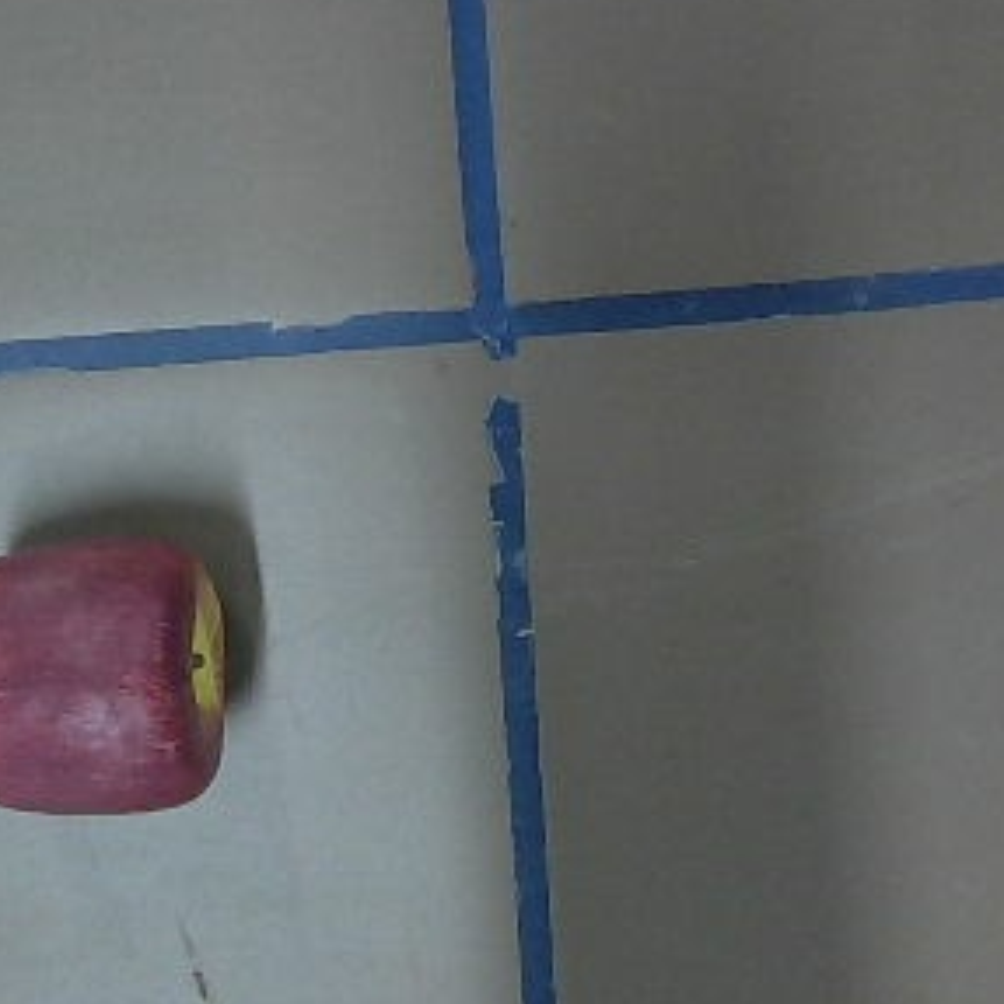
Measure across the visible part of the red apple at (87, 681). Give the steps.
Physical span ≈ 7.2 cm
Endpoints: (87, 540), (87, 813)
Span in pixels = 813 − 540 = 273 px
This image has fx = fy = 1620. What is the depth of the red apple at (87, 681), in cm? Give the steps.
Depth = focal length × physical span ÷ span in pixels = 1620 × 7.2 ÷ 273 = 42.7 cm
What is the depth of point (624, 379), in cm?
46.3
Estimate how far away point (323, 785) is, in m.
0.485
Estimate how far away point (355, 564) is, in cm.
47.4
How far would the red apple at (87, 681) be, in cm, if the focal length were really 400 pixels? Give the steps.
Depth = focal length × physical span ÷ span in pixels = 400 × 7.2 ÷ 273 = 10.5 cm
